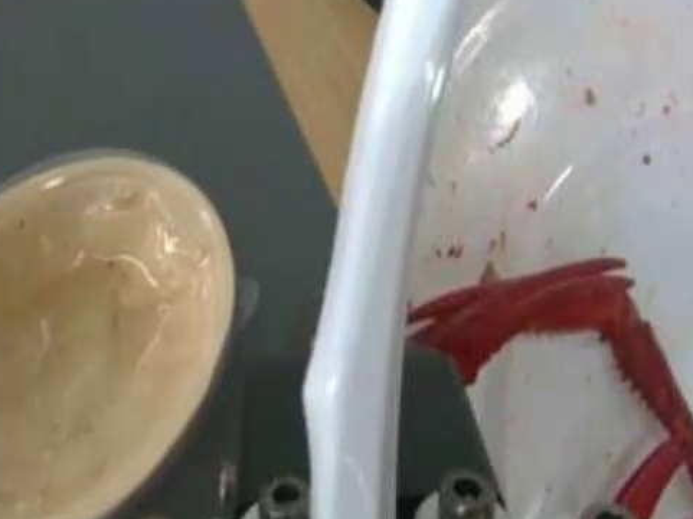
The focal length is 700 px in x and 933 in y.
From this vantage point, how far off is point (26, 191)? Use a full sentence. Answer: From where the picture was taken, point (26, 191) is about 397 mm away.
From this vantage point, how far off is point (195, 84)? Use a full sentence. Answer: From where the picture was taken, point (195, 84) is about 563 mm away.
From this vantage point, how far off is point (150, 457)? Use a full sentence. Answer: From where the picture was taken, point (150, 457) is about 369 mm away.
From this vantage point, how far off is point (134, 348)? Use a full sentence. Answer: From where the picture was taken, point (134, 348) is about 435 mm away.
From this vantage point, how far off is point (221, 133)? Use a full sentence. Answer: From where the picture was taken, point (221, 133) is about 553 mm away.
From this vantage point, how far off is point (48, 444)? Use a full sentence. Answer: From where the picture was taken, point (48, 444) is about 397 mm away.
